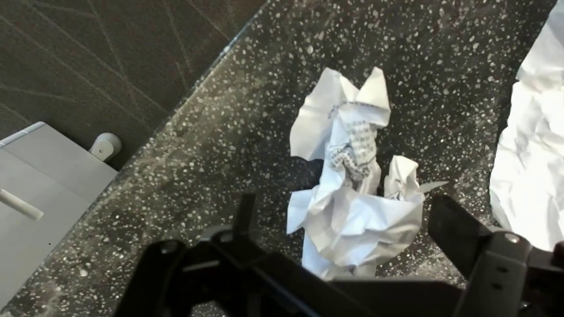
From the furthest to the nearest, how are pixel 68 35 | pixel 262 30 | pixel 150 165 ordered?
pixel 68 35 → pixel 150 165 → pixel 262 30

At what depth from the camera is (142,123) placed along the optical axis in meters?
1.033

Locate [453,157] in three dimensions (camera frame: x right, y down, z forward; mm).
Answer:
(108, -2, 206)

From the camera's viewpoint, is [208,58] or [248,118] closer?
[248,118]

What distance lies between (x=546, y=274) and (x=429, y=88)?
111mm

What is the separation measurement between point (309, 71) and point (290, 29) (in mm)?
24

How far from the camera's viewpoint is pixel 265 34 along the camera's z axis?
0.167 meters

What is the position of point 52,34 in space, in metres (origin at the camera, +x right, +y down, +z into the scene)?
(-0.658, -0.359, 0.921)

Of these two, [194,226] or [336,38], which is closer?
[336,38]

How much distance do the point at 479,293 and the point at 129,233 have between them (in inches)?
7.74

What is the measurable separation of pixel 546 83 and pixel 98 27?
105.6cm

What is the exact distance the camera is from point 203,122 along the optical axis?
0.183 meters

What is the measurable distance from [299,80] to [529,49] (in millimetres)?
130

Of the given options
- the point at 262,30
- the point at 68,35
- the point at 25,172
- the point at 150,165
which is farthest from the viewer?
the point at 68,35

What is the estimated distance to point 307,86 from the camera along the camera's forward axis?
0.180m

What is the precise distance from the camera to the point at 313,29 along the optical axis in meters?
0.168

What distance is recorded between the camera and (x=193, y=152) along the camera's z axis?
0.623ft

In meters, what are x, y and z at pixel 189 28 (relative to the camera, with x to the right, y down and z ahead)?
(-0.271, -0.379, 0.931)

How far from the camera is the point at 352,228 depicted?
0.162 m

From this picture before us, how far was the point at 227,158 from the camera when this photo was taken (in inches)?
7.63

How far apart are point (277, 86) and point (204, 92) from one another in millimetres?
40

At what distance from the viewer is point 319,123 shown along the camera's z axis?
17.2 centimetres

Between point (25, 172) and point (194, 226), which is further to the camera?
point (25, 172)
